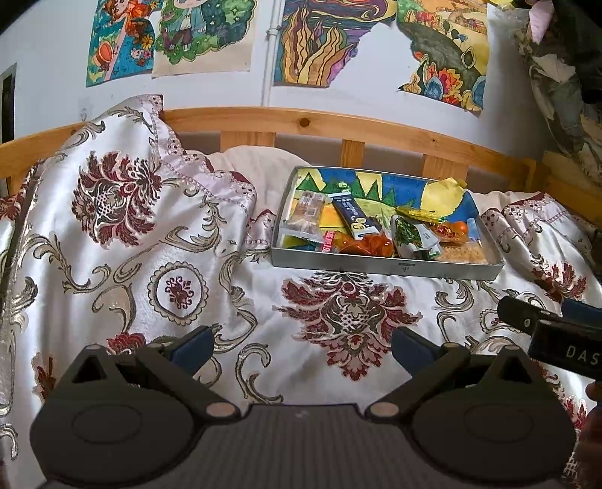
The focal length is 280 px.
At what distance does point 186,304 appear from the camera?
26.8 cm

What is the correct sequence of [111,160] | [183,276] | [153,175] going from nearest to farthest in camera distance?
1. [183,276]
2. [111,160]
3. [153,175]

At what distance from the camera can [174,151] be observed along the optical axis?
47.1 cm

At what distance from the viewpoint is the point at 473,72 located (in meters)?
0.485

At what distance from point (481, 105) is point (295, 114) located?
48.5 centimetres

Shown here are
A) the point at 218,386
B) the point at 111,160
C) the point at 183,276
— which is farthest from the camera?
the point at 111,160

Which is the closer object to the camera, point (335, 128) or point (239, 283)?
point (239, 283)

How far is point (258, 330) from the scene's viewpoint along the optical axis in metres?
0.267

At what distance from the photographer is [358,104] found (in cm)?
56.0

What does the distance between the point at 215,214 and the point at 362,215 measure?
23.2 cm

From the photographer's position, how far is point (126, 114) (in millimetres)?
365

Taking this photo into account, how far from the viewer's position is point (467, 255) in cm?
38.1

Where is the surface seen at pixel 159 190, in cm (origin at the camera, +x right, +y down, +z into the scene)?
(-23.0, -11.4, 39.5)

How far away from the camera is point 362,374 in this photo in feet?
0.787

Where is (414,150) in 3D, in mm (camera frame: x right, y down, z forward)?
(243, -242, 540)

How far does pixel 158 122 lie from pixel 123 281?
35.3 centimetres

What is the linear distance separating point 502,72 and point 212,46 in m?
0.742

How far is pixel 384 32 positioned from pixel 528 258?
564 millimetres

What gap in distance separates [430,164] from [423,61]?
263 mm

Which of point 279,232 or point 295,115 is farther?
point 295,115

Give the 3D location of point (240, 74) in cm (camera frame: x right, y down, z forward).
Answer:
(-14.4, -42.8, 52.4)

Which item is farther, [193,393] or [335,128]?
[335,128]

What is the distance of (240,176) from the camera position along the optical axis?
468 millimetres
